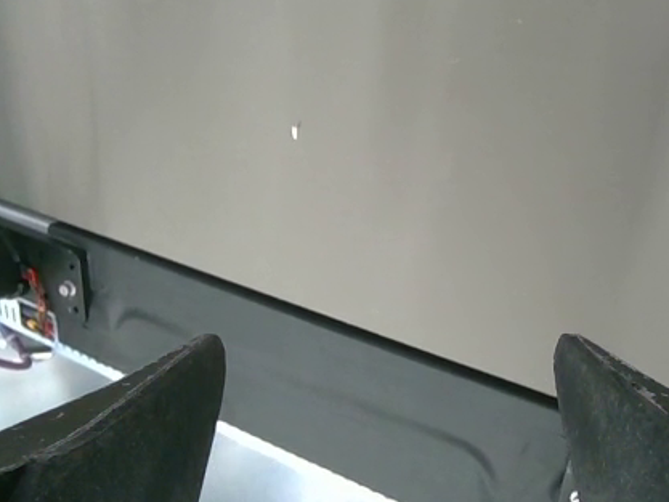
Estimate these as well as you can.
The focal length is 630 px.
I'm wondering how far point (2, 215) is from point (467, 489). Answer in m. 0.464 meters
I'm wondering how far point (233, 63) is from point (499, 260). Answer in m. 0.208 meters
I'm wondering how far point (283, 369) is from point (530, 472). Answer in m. 0.187 meters
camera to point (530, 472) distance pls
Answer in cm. 37.2 centimeters
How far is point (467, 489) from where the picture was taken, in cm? 40.1 centimeters
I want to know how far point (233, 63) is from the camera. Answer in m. 0.407 meters
